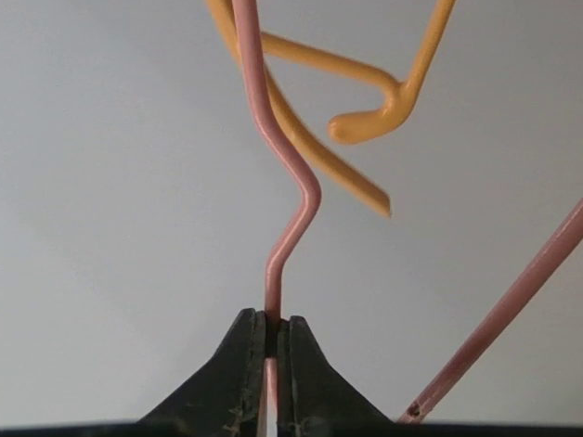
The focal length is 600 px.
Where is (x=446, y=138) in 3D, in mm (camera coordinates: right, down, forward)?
(105, -53, 411)

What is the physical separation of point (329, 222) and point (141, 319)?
0.170m

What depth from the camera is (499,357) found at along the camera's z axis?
0.546 meters

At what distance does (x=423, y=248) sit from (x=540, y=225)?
0.092m

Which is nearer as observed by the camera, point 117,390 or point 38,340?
point 38,340

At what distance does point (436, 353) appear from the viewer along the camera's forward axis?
530 millimetres

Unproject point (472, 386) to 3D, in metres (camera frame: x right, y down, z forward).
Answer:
(0.172, 0.161, 0.564)

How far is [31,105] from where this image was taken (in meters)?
0.370

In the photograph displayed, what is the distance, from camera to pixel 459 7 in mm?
364

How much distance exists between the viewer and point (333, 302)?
48.2 centimetres

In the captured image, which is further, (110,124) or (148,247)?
(148,247)

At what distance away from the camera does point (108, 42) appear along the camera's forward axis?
354 mm

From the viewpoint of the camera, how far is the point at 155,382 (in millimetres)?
511

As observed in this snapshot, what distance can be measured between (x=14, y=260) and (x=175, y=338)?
13.8 centimetres

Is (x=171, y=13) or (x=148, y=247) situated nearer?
(x=171, y=13)

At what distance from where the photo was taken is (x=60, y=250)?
0.429 metres

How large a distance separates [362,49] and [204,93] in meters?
0.100

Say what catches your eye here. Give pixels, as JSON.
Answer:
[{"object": "orange hanger hook", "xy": [368, 126]}, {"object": "thin pink hanger wire", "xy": [270, 139]}]
